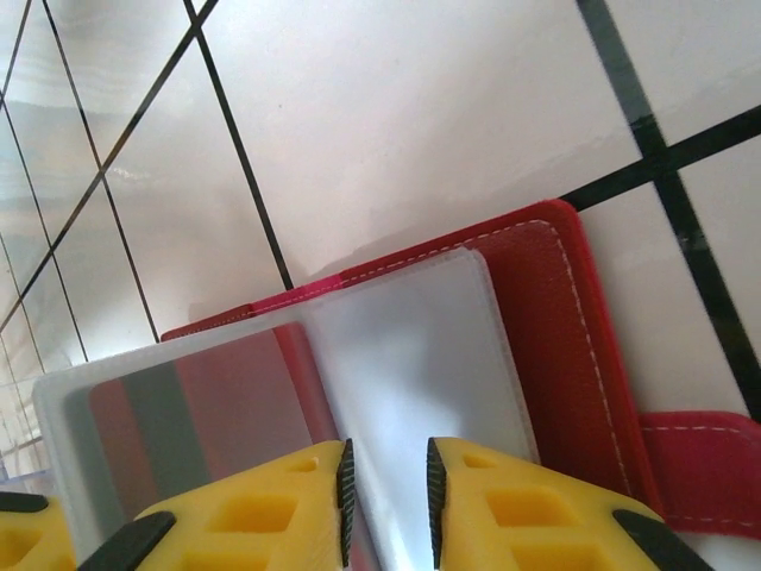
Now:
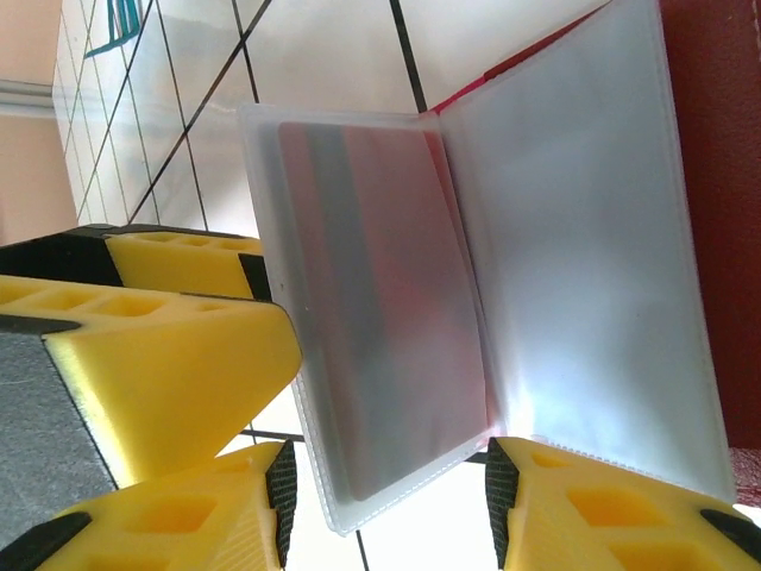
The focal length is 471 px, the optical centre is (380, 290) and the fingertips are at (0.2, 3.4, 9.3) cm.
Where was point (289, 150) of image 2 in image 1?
[102, 406]
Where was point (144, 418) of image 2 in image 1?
out of view
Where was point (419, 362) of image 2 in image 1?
out of view
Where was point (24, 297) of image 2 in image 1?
out of view
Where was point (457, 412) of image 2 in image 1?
out of view
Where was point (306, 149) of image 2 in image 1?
[124, 397]
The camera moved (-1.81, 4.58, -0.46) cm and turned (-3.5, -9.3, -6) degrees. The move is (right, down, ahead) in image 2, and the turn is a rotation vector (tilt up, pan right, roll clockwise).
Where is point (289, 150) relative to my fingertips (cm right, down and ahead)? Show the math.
In image 1: (102, 406)
Lens distortion: small
Without the rotation = (102, 406) rotated by (3.5, 9.3, 6) degrees = (191, 345)
Parallax in y = 345 - 150 = 195 px
Pixels from centre = 345 - 290 = 55 px
Depth = (focal length * move down - pixels from centre * move ahead) / parallax = (471 * 4.58 - 55 * (-0.46)) / 195 = (2157.18 - (-25.3)) / 195 = 2182.48 / 195 = 11.2 cm
Right of the camera = (x - centre x) * depth / focal length = (289 - 380) * 11.2 / 471 = -2.2 cm
Down from the camera = (y - centre y) * depth / focal length = (150 - 290) * 11.2 / 471 = -3.3 cm
From the fingertips = (right, down, depth) - fingertips = (-2.2, -3.3, 11.2) - (0.2, 3.4, 9.3) = (-2.4, -6.7, 1.9) cm
Between the fingers? no
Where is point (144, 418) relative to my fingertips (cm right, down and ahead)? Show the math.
In image 1: out of view, so can't triangulate
Estimated depth: about 7.7 cm
Right of the camera = (x - centre x) * depth / focal length = (144 - 380) * 7.7 / 471 = -3.9 cm
Down from the camera = (y - centre y) * depth / focal length = (418 - 290) * 7.7 / 471 = 2.1 cm
From the fingertips = (right, down, depth) - fingertips = (-3.9, 2.1, 7.7) - (0.2, 3.4, 9.3) = (-4.1, -1.3, -1.6) cm
Between the fingers? no
